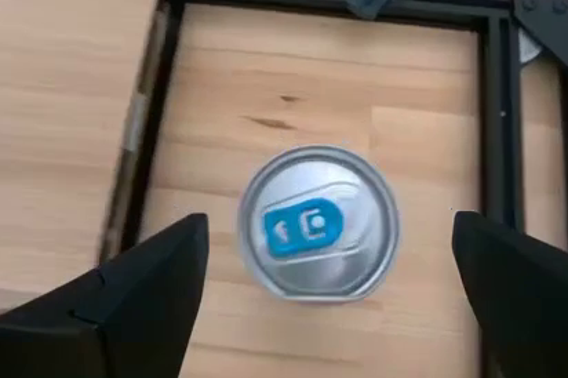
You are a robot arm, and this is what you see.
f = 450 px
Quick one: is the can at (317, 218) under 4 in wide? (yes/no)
yes
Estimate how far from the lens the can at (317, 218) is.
Maybe 14.5 cm.
